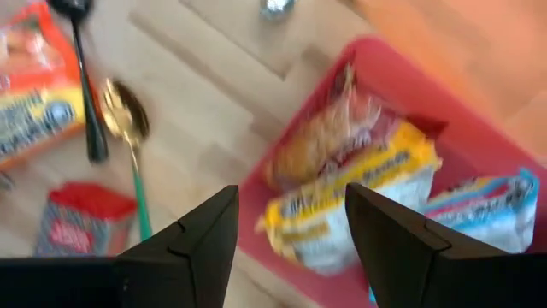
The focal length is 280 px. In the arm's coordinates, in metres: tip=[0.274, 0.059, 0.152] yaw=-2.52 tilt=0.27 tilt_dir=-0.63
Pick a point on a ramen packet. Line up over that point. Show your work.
Ramen packet: pixel (43, 119)
Where the gripper would land: (297, 160)
Error right in the picture ≈ -0.230 m
Error up in the picture ≈ 0.032 m
Picture right, in the arm's axes = (cos(yaw), sin(yaw)) = (cos(-2.52), sin(-2.52)) = (-0.813, -0.582)
Picture up, in the arm's axes = (-sin(yaw), cos(yaw)) = (0.582, -0.813)
Move = error right × picture right + error up × picture up = -0.230 × (-0.813, -0.582) + 0.032 × (0.582, -0.813) = (0.206, 0.108) m
New position = tip + move = (0.274, 0.059) + (0.206, 0.108) = (0.480, 0.167) m
Length of the move = √(0.206² + 0.108²) = 0.233 m
Lined up before moving (within 0.02 m)? 0.233 ≥ 0.02, so no
